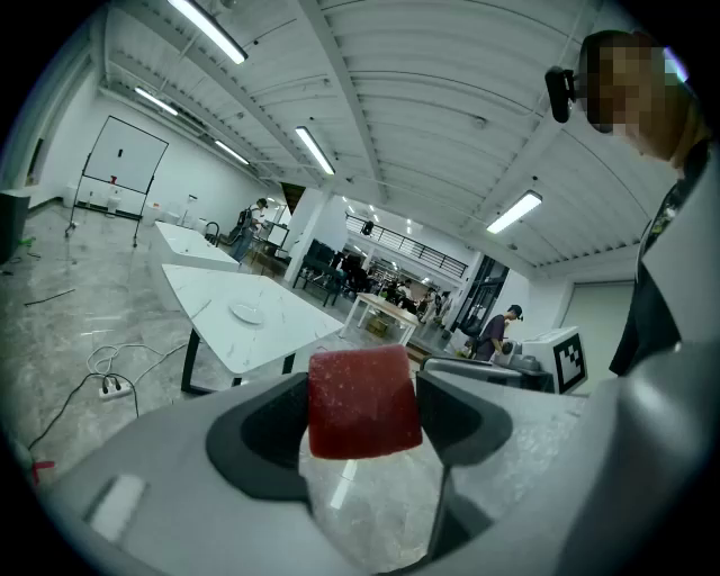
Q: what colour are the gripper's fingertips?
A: black or dark grey
Q: What distance separates pixel (324, 307) from the camera? A rough figure will do. Answer in a sentence.
A: Relative to the camera, pixel (324, 307) sits at a depth of 3.7 m.
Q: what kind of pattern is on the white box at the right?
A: a black and white square marker
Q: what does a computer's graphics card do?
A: it handles the work of drawing images and video for the screen.
Q: Under 0.8 m from the camera, the plate at pixel (249, 314)?
A: yes
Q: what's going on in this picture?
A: a gripper is holding a red block in a big white workshop-like room with tables, cables on the floor and several people around.
